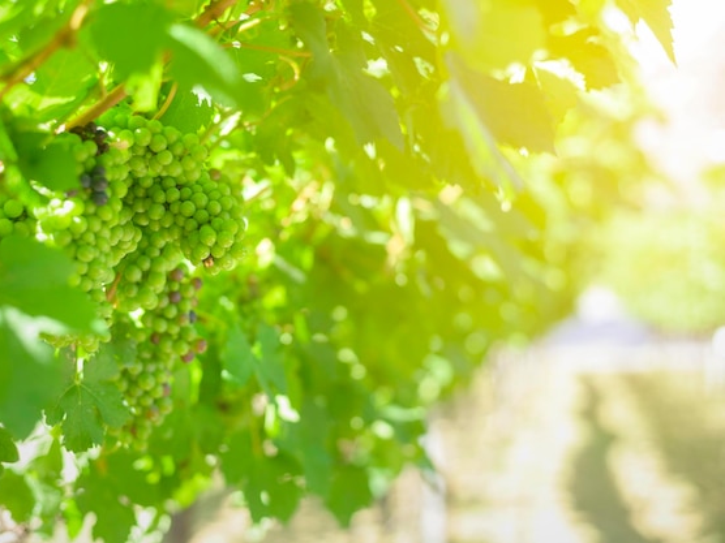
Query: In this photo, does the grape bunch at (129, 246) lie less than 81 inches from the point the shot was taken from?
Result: Yes
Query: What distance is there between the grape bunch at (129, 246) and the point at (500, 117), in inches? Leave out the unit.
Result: 10.2
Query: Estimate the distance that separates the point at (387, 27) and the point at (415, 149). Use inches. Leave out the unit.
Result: 5.4
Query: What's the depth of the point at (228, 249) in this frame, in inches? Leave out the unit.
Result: 36.6
